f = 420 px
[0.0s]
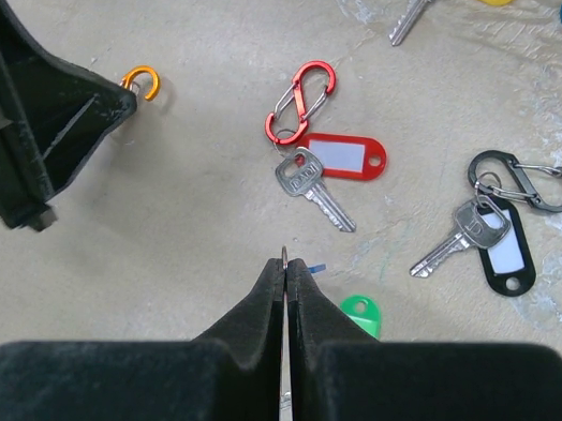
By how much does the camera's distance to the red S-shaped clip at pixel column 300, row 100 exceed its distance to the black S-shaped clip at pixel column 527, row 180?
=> 1.2 in.
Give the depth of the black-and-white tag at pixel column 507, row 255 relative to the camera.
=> 7.9 in.
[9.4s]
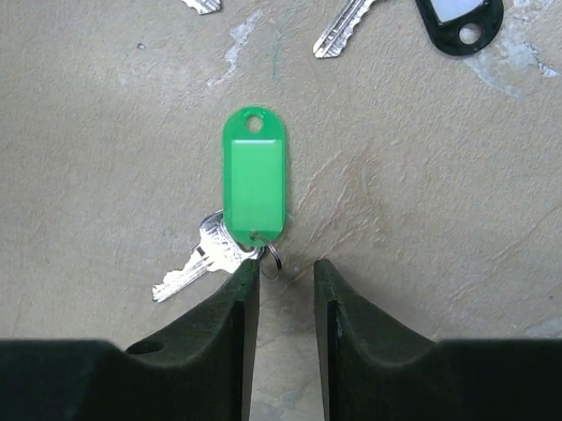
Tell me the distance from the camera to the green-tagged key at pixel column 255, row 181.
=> 5.8 in.
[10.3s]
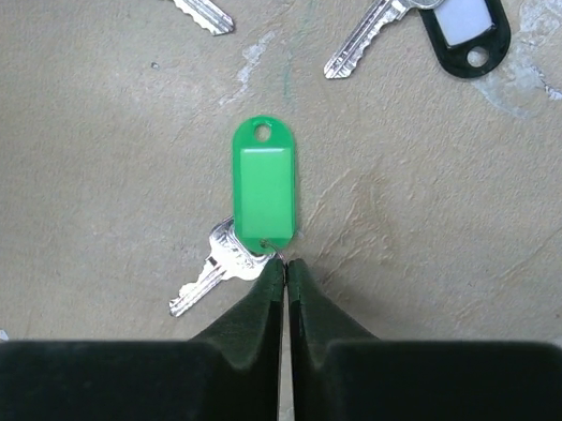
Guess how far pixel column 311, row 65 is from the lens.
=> 5.7 in.
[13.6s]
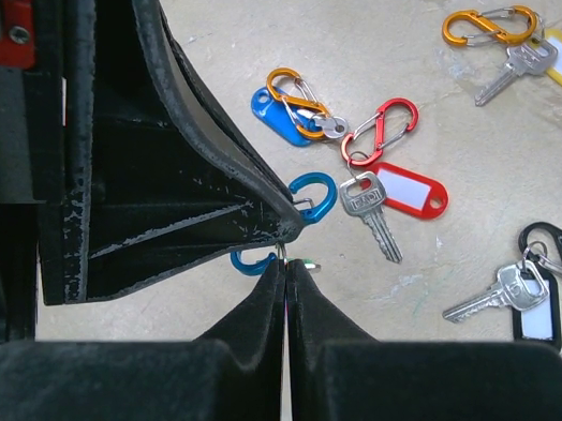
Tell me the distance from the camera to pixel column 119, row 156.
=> 3.9 in.
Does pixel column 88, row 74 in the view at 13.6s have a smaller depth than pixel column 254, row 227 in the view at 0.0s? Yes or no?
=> Yes.
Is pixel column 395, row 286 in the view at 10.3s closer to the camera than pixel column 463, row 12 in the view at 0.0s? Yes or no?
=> Yes.
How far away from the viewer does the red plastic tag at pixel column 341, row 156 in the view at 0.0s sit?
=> 8.8 in.
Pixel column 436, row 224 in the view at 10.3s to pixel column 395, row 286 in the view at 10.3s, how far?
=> 1.1 in.
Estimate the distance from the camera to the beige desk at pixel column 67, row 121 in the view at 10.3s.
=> 6.4 in.
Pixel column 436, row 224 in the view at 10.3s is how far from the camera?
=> 5.7 in.
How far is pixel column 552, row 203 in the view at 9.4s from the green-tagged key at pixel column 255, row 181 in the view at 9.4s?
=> 3.9 in.
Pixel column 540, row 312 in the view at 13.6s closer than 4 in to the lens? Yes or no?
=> No.
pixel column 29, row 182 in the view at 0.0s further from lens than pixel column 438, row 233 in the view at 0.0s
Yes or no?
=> No.
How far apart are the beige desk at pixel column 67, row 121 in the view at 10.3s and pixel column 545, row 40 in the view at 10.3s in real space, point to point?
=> 6.6 in.
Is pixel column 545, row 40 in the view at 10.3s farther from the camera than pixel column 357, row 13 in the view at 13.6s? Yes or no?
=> No.
